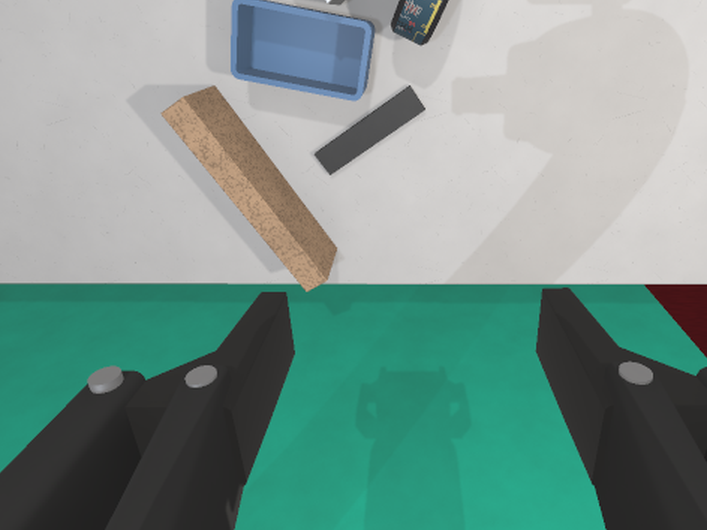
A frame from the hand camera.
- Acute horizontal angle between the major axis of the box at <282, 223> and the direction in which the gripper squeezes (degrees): 60°
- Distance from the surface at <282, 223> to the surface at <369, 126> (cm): 13 centimeters
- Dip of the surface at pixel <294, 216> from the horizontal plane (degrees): 90°
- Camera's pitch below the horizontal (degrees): 60°
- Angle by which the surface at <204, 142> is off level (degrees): 1°
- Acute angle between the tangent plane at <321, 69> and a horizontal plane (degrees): 0°
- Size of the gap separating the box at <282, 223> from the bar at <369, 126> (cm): 5 centimeters
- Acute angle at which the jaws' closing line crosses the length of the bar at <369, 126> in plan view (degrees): 33°
